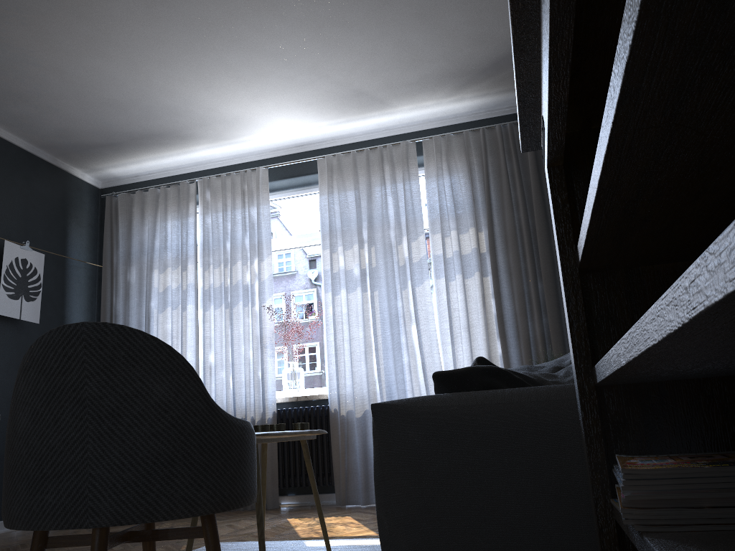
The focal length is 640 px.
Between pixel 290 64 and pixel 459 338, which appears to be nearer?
pixel 290 64

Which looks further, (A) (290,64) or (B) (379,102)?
(B) (379,102)

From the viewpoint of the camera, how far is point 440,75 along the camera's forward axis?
4.61 meters

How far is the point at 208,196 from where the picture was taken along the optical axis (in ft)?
18.1

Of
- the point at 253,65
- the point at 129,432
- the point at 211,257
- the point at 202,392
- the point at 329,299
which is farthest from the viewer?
the point at 211,257

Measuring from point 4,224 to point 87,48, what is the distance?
1.68m

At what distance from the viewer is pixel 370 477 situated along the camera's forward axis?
15.3 feet

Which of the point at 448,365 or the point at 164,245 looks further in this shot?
the point at 164,245

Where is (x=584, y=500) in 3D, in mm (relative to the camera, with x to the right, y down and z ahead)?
(446, 441, 1307)

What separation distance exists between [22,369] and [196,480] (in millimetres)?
486

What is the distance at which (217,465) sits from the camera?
156 centimetres

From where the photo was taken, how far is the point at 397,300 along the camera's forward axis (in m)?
4.87

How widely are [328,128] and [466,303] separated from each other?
1.88 metres

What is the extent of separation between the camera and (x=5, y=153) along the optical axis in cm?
498

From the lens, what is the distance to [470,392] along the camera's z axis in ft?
4.97

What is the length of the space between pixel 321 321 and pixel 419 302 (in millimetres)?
1033

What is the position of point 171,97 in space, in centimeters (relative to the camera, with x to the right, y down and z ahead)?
(-144, -138, 465)

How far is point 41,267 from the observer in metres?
5.07

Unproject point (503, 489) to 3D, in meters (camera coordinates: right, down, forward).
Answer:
(0.29, 0.43, 1.35)

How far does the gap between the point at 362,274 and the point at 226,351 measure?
4.17ft

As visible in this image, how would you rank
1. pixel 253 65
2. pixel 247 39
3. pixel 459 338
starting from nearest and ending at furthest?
pixel 247 39 → pixel 253 65 → pixel 459 338

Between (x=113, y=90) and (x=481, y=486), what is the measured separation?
13.7 feet

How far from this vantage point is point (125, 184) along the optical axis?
600 cm
